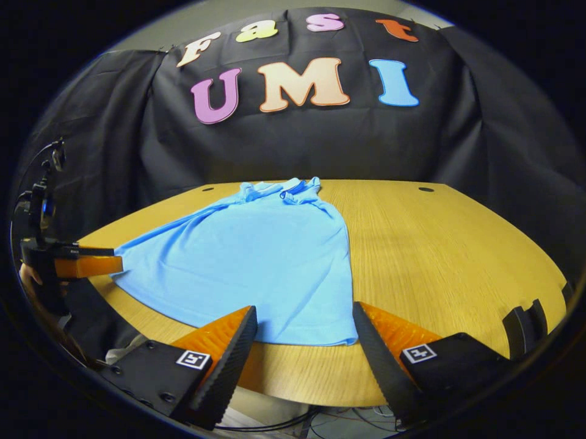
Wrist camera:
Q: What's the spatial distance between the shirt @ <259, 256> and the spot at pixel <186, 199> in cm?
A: approximately 54.0 centimetres
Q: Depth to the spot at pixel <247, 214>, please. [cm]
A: approximately 41.3 centimetres
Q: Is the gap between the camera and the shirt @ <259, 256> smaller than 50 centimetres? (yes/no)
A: yes
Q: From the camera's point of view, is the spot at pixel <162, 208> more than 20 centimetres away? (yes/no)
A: yes
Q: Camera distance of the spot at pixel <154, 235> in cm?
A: approximately 32.7 centimetres
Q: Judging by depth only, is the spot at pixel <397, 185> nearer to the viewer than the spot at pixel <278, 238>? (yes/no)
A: no
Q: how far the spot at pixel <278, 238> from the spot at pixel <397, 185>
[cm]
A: approximately 53.6 centimetres
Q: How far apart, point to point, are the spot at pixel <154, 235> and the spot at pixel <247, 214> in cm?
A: approximately 21.2 centimetres
